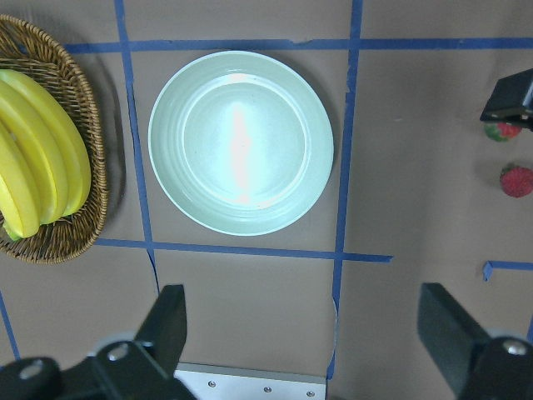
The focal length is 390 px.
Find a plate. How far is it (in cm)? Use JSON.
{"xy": [241, 137], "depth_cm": 42.1}
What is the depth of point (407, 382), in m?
0.521
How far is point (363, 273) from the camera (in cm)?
47.0
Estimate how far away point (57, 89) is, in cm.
42.6
